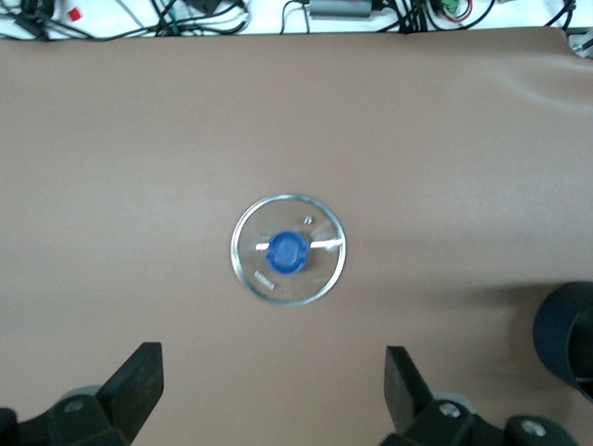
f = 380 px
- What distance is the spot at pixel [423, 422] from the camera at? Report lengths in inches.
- approx. 3.9 inches
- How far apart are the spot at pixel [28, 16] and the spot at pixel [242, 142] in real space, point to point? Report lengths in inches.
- approx. 14.6 inches
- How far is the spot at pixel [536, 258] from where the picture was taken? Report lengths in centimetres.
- approx. 57.7 centimetres
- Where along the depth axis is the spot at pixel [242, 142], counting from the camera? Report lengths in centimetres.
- approx. 58.6 centimetres
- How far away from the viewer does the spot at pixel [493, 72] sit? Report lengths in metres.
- approx. 0.582 metres
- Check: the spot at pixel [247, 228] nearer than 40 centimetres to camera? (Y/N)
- N
